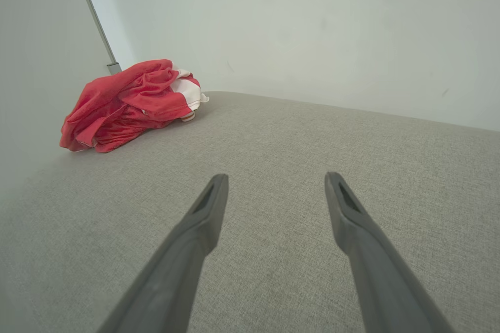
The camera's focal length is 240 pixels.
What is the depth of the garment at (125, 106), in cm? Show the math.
True size ≈ 23.3 cm
Edge pixels: (61, 131), (195, 79)
Size in the image = sqrt((195 - 61)^2 + (131 - 79)^2) = 144 px
Distance = focal length * true size / size in the image = 240 * 23.3 / 144 = 38.8 cm
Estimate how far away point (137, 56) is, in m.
1.045
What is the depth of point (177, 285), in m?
0.064
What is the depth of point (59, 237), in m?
0.268
